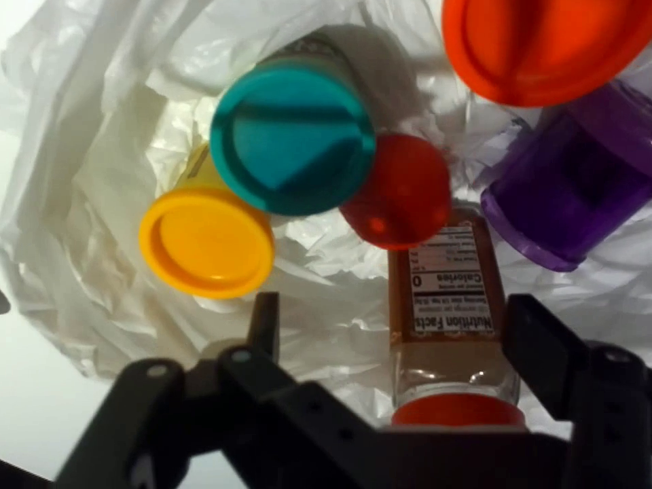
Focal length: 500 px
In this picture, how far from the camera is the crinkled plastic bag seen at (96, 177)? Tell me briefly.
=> Looks like 0.182 m.
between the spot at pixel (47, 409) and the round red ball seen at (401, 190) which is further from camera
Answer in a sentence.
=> The spot at pixel (47, 409) is further away.
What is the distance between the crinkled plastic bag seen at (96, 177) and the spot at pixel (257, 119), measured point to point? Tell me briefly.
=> 0.073 m
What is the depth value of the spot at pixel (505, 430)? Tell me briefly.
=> Looks like 0.099 m.
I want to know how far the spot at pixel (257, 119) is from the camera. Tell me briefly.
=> Approximately 0.151 m.
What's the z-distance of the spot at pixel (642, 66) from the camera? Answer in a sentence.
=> It's about 0.179 m away.
